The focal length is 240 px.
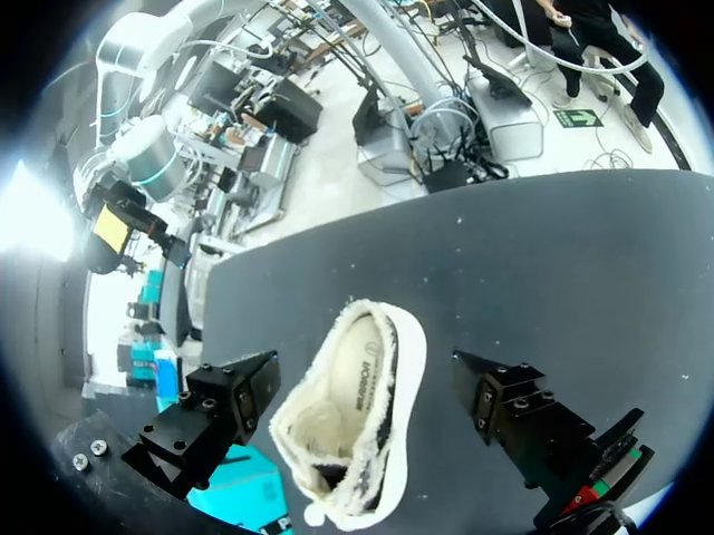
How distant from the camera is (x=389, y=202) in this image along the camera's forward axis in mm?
1067

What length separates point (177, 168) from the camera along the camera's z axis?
0.314 m

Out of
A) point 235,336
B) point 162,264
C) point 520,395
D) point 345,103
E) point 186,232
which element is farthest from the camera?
point 162,264

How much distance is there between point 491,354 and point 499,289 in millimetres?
55

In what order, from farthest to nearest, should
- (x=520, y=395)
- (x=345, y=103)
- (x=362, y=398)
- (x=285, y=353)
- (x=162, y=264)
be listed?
(x=162, y=264) → (x=345, y=103) → (x=285, y=353) → (x=362, y=398) → (x=520, y=395)

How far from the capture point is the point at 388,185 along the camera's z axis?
1063 millimetres

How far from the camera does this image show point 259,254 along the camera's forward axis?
16.21 inches

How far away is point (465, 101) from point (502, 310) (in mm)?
997

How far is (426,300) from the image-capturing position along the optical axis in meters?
0.209

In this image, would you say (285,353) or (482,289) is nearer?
(482,289)

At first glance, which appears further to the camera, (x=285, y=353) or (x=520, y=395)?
(x=285, y=353)

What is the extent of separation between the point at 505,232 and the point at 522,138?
788mm

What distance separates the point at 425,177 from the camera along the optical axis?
938 mm

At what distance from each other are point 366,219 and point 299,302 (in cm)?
14.3

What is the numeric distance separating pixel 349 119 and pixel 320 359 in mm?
1888

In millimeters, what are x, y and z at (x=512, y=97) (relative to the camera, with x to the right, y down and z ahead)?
(564, -670, 564)

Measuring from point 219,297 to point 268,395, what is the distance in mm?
527

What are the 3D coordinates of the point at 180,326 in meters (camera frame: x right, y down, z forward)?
(-0.935, 0.262, 0.917)

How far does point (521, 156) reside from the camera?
699 millimetres

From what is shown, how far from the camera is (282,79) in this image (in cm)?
145.5

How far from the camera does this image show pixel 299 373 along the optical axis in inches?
11.23

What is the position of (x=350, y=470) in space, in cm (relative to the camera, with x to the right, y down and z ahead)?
(-0.8, 12.0, 10.7)

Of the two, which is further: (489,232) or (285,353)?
(285,353)
